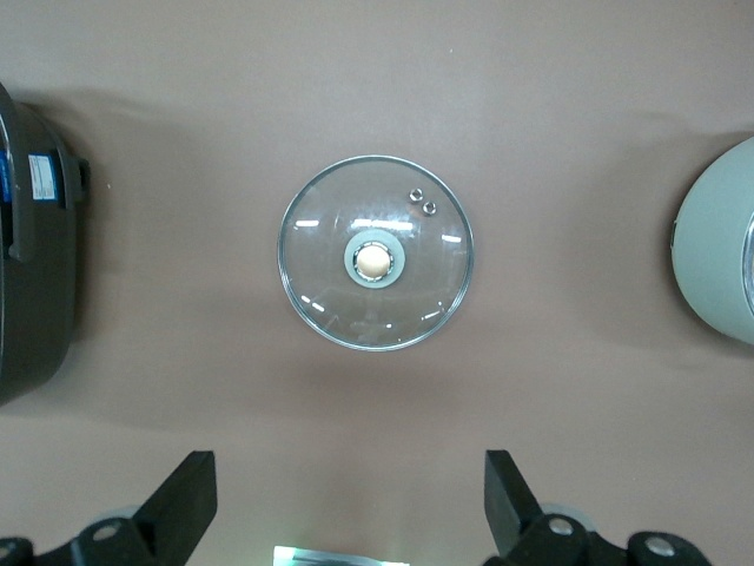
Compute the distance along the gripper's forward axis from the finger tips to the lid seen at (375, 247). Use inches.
Approximately 14.4 in.
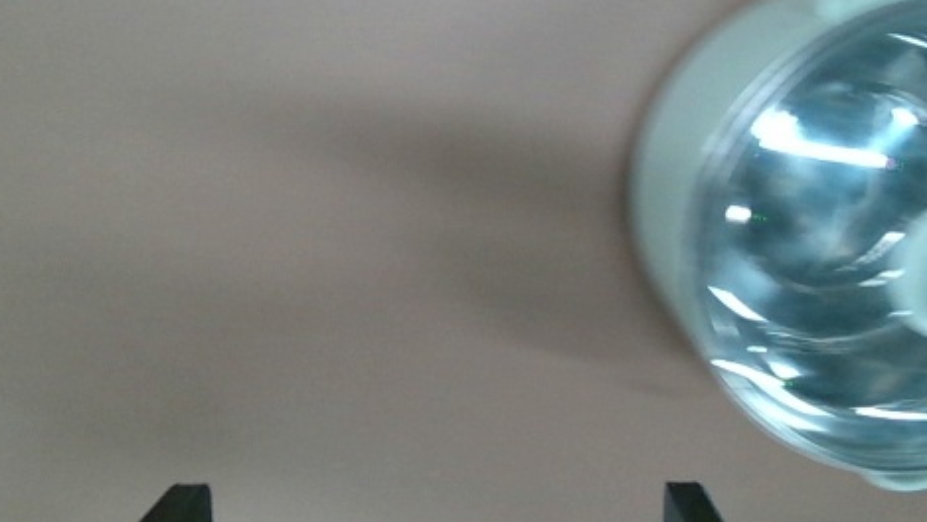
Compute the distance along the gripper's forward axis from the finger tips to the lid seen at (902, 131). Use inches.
Approximately 9.6 in.
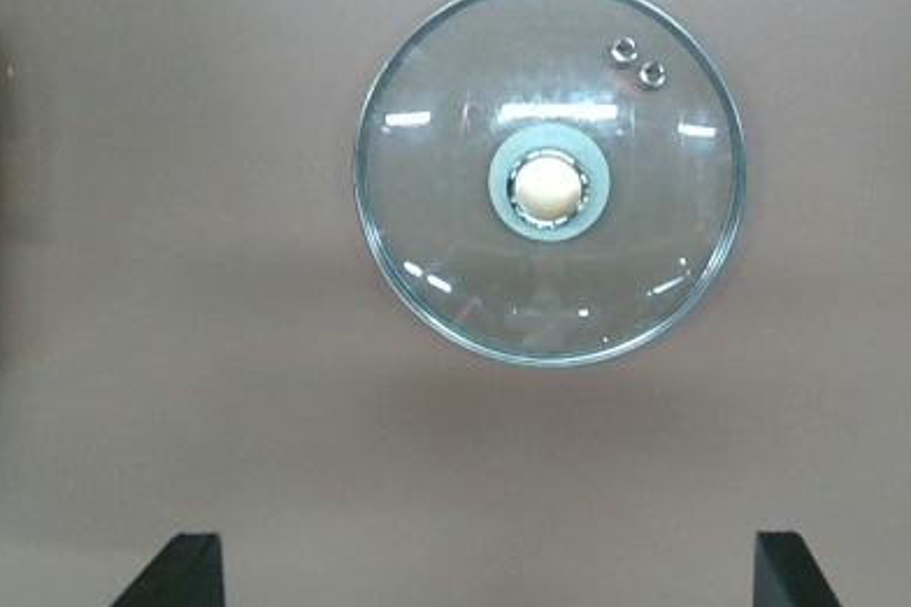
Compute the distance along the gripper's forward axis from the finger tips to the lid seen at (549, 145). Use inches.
Approximately 14.3 in.
